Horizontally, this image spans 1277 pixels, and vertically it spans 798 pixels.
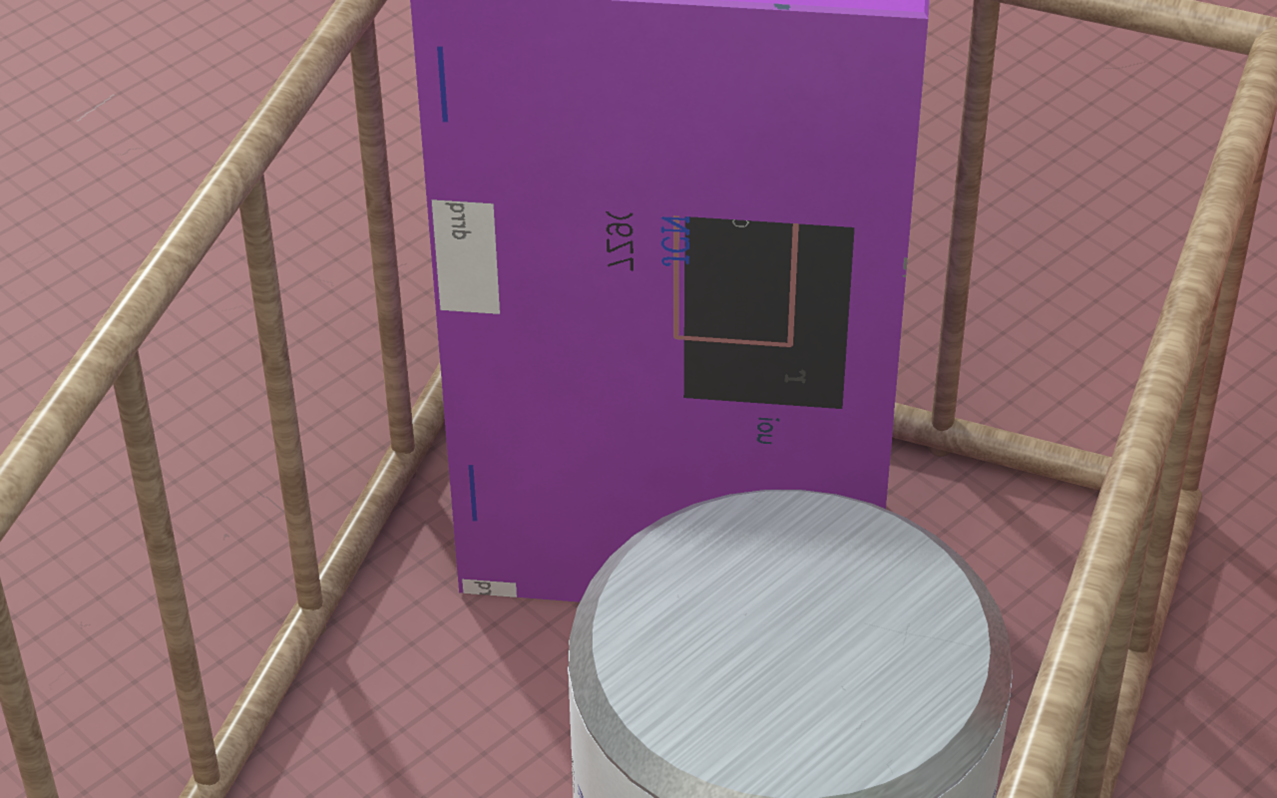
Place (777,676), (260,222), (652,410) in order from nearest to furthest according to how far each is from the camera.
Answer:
1. (777,676)
2. (260,222)
3. (652,410)

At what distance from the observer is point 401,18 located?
0.75m

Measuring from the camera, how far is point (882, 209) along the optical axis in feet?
1.66

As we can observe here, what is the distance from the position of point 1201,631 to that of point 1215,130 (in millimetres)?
173

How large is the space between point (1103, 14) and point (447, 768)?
0.20m

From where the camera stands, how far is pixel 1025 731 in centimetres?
40.1

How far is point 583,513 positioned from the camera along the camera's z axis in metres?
0.58

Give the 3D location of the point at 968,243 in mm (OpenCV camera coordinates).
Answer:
(71, -33, 582)

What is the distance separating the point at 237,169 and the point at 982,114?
0.16m

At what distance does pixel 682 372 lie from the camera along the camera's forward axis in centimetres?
54.3

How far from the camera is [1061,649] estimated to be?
0.41 m

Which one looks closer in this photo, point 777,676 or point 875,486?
point 777,676

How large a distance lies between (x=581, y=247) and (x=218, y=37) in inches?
9.96

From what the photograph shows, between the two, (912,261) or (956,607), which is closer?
(956,607)

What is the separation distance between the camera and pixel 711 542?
1.522ft

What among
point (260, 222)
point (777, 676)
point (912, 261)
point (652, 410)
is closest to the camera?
point (777, 676)

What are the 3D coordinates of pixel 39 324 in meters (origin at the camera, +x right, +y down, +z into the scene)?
(-0.147, -0.018, 0.662)

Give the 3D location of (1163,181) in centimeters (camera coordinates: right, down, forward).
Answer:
(13.5, -5.6, 69.7)

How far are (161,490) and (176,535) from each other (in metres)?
0.12

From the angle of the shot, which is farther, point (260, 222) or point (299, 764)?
point (299, 764)

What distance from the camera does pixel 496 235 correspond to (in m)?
0.52

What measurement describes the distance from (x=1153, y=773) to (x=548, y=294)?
163mm

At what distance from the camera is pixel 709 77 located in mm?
489
